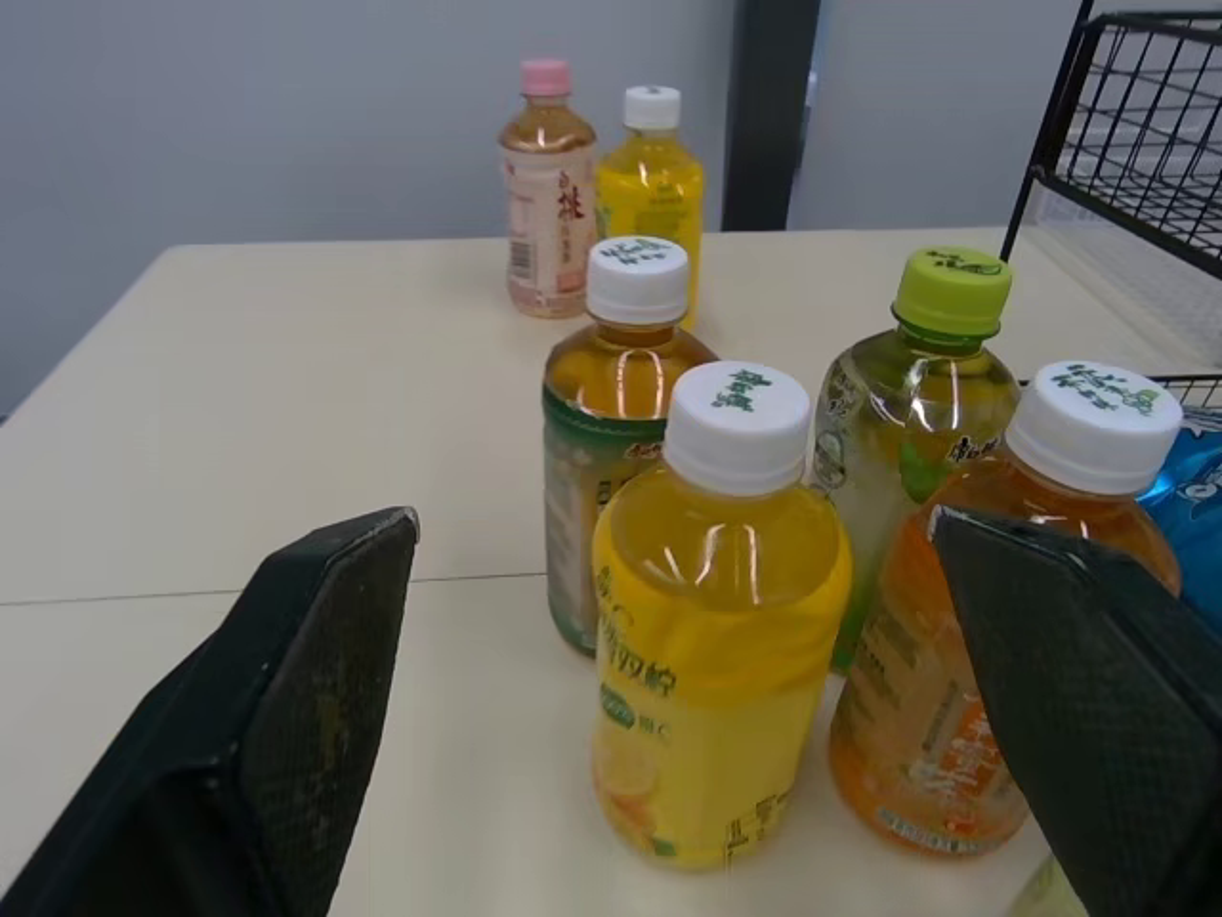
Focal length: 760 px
the yellow bottle at pixel (720,614) est. width: 5.5 cm
estimated depth of the yellow bottle at pixel (720,614): 16.2 cm
